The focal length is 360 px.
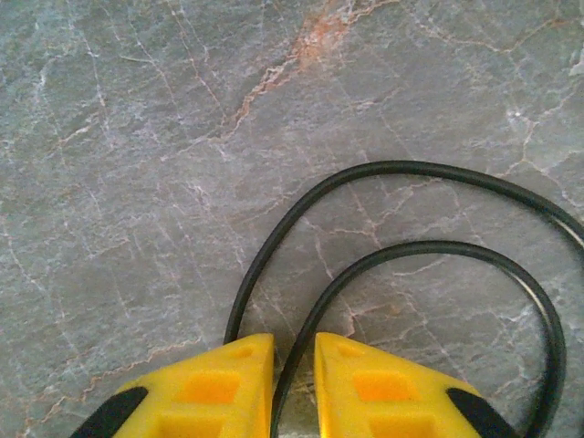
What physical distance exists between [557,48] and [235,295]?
100 millimetres

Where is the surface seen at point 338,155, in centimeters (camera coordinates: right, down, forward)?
(1.1, -1.5, 9.1)

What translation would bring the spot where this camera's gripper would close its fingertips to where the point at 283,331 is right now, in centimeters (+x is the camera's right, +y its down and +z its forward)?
(-0.4, -0.5, 0.1)

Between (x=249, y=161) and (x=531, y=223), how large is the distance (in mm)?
72

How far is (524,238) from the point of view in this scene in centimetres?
8.6

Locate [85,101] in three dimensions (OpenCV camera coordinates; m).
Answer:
(-0.060, -0.033, 0.101)

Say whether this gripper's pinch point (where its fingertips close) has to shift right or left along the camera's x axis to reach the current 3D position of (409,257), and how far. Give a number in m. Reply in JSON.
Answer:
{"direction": "right", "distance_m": 0.028}

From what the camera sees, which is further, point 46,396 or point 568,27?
point 46,396

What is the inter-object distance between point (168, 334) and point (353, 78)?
0.278 feet

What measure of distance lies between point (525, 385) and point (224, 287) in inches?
3.12

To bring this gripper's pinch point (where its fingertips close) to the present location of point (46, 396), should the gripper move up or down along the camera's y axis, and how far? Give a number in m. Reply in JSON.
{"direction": "down", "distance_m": 0.018}

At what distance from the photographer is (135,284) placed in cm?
10.0

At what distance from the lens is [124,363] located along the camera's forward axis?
3.97 inches

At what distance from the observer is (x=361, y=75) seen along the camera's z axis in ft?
0.296

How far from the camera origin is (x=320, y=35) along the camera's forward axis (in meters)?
0.091

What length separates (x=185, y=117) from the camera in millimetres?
97

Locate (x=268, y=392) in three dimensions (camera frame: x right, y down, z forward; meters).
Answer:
(-0.006, 0.040, 0.080)

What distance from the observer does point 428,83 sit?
8.8cm

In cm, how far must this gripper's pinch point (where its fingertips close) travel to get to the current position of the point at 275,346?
0.6

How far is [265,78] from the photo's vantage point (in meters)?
0.093

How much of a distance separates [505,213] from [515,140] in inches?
0.69

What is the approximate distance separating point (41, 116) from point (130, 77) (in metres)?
0.030

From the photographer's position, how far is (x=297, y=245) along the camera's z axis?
0.093m
